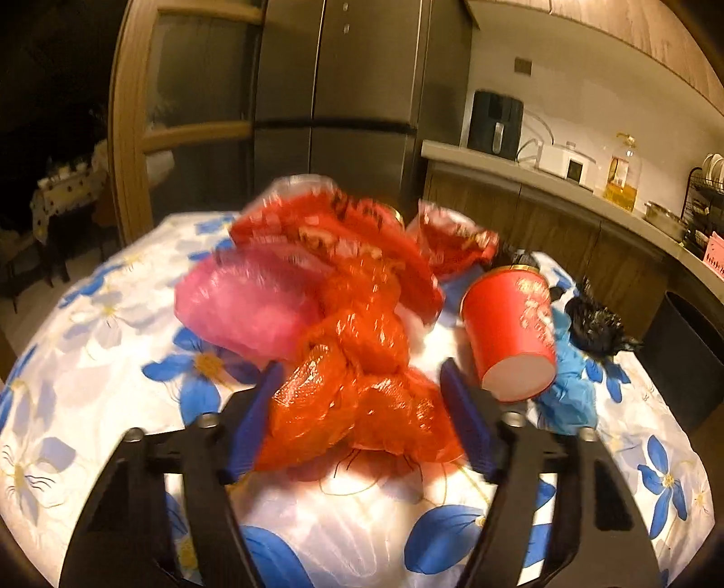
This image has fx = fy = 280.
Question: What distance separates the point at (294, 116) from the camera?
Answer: 85.8 centimetres

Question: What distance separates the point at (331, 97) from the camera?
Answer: 75.2 centimetres

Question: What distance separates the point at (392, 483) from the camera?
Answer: 11.9 centimetres

